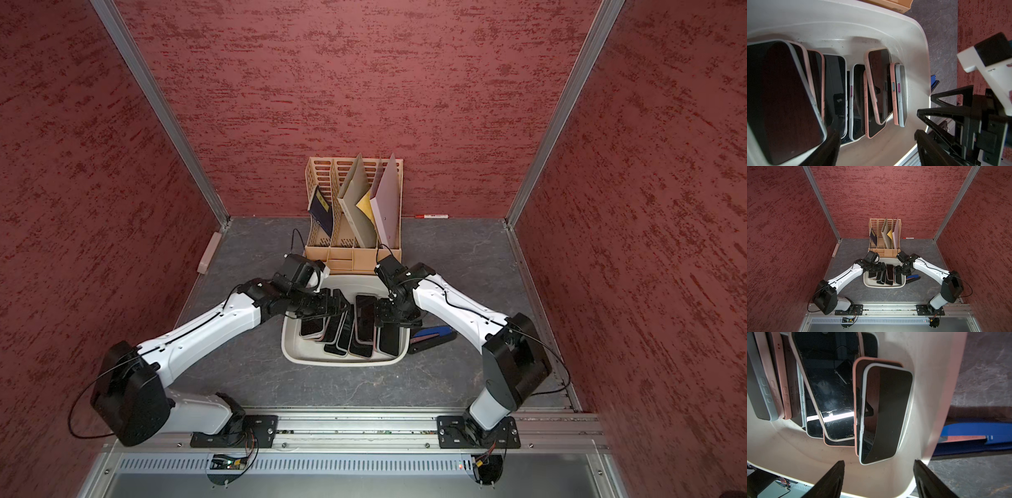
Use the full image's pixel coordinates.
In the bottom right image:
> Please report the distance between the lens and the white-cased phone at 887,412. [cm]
Close to 15.0 centimeters.
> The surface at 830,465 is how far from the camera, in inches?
Depth: 7.8 inches.
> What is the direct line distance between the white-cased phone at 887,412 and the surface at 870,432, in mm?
41 millimeters
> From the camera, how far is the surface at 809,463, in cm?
Around 20.2 centimeters.
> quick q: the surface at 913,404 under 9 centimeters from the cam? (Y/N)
N
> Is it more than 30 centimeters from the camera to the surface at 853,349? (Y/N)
N
